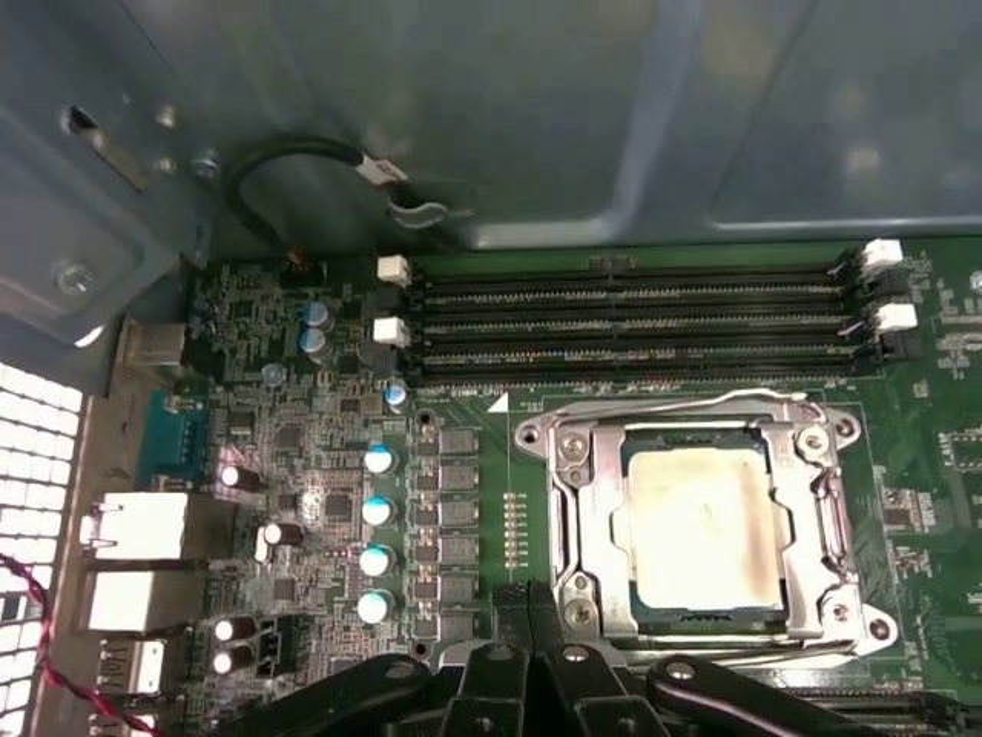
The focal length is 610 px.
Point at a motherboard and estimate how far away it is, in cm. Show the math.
Position in the image: (410, 430)
Endpoints: (555, 251), (570, 632)
Span in pixels = √((570 - 555)² + (632 - 251)²) = 381 px
Actual span ≈ 11.6 cm
Depth = focal length × actual span / span in pixels = 610 × 11.6 / 381 = 18.6 cm
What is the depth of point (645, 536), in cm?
16.8
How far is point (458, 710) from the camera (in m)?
0.087
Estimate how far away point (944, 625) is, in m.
0.165
